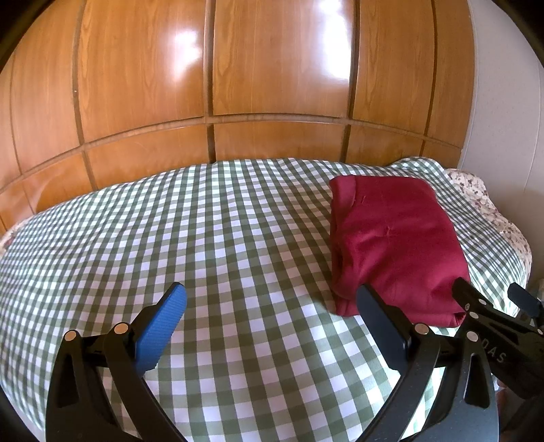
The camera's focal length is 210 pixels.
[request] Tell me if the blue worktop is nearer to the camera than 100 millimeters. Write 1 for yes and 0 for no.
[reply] not in this picture
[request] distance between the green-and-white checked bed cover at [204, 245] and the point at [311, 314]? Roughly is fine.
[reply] ~183 millimeters
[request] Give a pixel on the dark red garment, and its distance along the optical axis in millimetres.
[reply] [394, 245], 219 millimeters
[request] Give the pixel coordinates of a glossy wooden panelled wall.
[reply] [272, 85]
